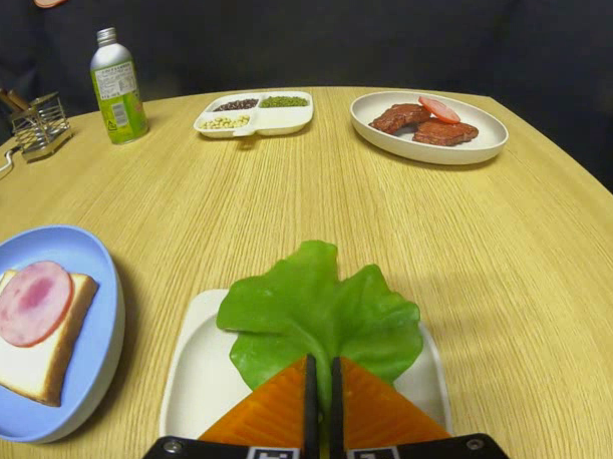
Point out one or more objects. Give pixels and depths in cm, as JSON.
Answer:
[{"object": "meat plate", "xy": [428, 125], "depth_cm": 36.3}, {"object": "leaf stem", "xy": [322, 356], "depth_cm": 14.0}, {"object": "blue plate", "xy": [96, 277], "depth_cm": 19.6}, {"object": "greens", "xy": [317, 311], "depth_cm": 16.2}, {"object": "white tray", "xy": [192, 376], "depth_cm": 14.9}]

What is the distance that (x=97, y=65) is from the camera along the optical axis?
0.319 m

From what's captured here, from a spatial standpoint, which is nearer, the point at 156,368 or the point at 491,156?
the point at 156,368

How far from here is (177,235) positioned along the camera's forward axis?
249 millimetres

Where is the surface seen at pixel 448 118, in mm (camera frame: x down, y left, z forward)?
(-159, -176, 361)

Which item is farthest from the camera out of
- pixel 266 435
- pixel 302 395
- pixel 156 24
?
pixel 156 24

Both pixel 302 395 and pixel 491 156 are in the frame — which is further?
pixel 491 156

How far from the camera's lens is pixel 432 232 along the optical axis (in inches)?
9.48

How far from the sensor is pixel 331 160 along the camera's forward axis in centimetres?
33.4

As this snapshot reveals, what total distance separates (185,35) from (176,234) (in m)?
0.585

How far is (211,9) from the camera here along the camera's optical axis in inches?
19.79

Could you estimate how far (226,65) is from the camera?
60.3cm

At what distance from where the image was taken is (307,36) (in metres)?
0.545

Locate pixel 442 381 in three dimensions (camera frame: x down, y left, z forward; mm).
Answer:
(85, -65, 134)

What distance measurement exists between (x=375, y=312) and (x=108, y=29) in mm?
493

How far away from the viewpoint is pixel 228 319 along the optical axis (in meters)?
0.166

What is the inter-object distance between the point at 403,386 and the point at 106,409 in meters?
0.166

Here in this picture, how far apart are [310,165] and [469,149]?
0.535 ft
